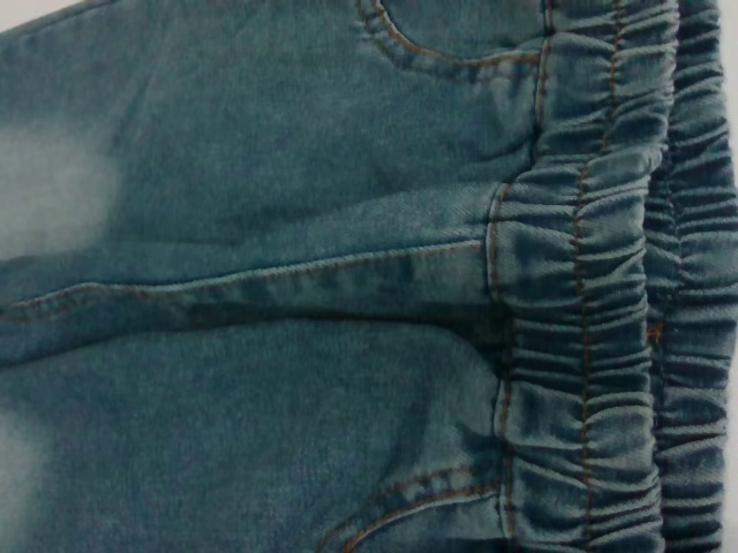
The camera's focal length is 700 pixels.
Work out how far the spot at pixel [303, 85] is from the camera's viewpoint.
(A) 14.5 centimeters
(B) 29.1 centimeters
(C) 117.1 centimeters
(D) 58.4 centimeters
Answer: B
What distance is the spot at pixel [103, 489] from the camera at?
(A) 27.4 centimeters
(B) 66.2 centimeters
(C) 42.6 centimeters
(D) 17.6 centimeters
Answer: A
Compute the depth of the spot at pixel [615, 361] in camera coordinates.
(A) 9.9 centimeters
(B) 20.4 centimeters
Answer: B
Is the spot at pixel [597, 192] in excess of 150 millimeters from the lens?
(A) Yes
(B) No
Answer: A
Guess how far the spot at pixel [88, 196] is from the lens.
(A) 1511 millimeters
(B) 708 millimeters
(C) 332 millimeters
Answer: C
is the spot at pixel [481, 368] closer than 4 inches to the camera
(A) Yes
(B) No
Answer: B
